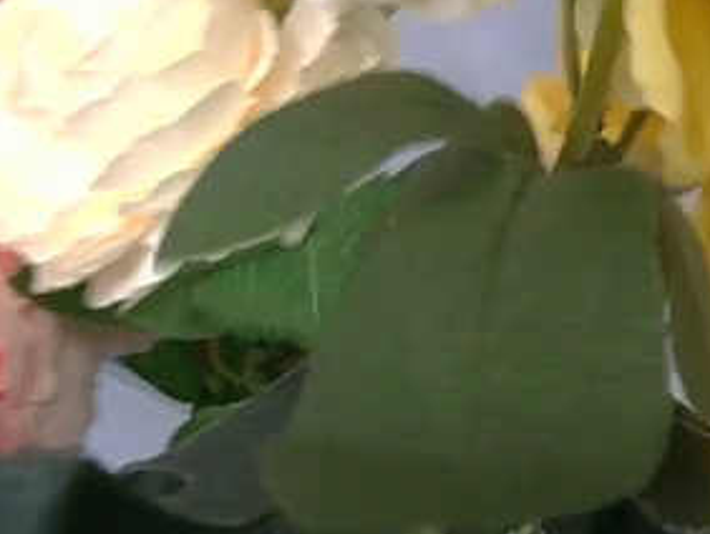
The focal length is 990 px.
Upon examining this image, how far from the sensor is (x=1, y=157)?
157mm

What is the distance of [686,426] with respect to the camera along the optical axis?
0.089 meters

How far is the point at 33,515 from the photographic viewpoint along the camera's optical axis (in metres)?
0.036

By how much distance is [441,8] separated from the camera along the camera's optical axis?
159 mm

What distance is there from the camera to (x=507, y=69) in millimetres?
429

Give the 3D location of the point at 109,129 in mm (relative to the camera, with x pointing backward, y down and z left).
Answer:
(-151, -21, 36)

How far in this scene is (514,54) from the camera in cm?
42.2

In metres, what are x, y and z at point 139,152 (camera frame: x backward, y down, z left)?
(-0.152, -0.017, 0.032)

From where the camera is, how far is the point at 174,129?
0.151 metres

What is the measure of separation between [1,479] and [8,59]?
13.3cm

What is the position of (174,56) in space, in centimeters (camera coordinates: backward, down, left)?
(-15.0, -3.2, 2.7)

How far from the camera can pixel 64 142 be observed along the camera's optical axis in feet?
0.502

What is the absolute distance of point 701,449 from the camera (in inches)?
3.28
